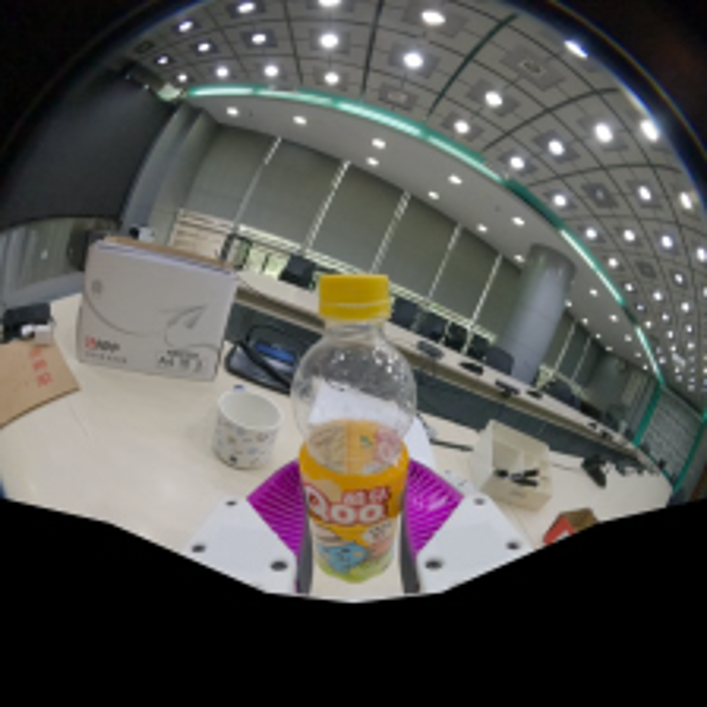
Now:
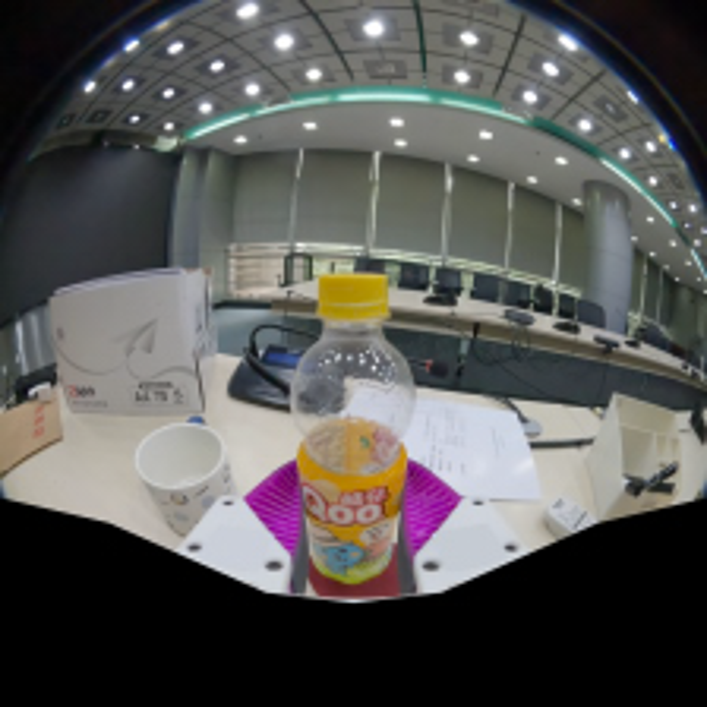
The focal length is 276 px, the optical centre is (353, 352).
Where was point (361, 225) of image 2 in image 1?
[305, 225]
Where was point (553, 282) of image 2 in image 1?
[471, 322]
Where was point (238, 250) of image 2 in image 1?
[184, 216]
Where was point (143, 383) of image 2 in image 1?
[173, 351]
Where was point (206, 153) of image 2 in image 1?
[197, 113]
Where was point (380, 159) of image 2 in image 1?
[347, 169]
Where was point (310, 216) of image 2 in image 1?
[263, 203]
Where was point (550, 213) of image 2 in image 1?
[489, 261]
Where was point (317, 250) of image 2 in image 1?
[257, 238]
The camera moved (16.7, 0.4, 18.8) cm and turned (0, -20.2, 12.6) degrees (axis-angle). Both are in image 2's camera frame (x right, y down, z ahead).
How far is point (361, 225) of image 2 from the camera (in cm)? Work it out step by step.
Same point in image 1: (305, 225)
Lens distortion: too large to triangulate
Depth ≈ 458.7 cm
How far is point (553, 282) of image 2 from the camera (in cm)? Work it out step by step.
Same point in image 1: (471, 322)
Lens distortion: too large to triangulate
Depth ≈ 462.1 cm
